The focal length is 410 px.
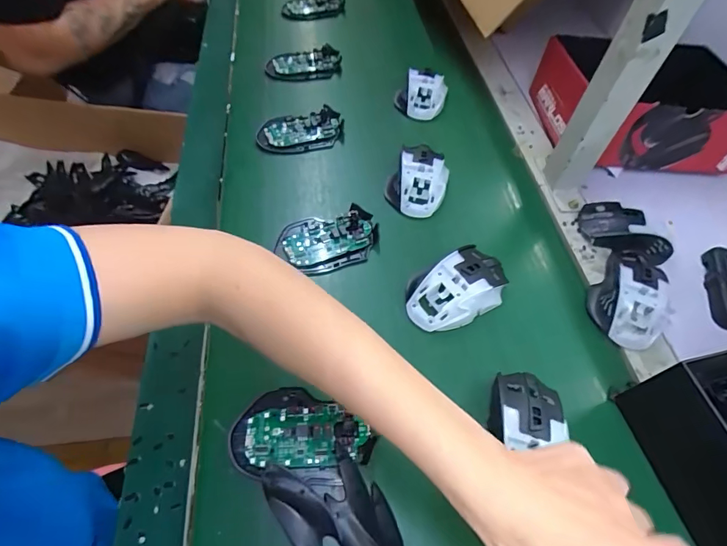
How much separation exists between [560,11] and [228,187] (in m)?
0.67

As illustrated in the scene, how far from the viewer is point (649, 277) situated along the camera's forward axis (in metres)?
0.42

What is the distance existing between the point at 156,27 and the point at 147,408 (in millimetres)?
786

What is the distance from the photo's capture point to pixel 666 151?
0.53m

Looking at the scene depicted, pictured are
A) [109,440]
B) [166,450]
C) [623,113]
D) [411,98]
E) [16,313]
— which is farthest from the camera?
[109,440]

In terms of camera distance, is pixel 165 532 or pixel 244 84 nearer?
pixel 165 532

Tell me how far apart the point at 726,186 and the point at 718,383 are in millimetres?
342

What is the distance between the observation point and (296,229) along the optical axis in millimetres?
460

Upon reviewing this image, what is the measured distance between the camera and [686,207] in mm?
586

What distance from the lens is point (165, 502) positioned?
0.31 metres

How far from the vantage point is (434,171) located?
0.49 meters

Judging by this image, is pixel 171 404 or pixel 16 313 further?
pixel 171 404

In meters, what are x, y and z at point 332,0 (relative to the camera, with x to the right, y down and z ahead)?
(-0.058, -0.509, 0.764)

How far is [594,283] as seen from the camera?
0.45 m

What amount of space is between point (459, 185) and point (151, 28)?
719 mm

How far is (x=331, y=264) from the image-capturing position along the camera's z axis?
1.441 ft

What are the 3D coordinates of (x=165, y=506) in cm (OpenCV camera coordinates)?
(-14.9, 17.6, 31.0)

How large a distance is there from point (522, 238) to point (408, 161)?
53.5 centimetres

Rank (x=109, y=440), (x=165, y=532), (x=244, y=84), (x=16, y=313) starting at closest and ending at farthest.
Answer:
(x=16, y=313)
(x=165, y=532)
(x=244, y=84)
(x=109, y=440)

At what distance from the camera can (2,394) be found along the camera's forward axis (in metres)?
0.20

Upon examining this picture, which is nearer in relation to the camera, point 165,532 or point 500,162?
point 165,532

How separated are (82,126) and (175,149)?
0.19m

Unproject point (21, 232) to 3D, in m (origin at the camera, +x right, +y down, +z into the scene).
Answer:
(-0.164, -0.019, 0.196)
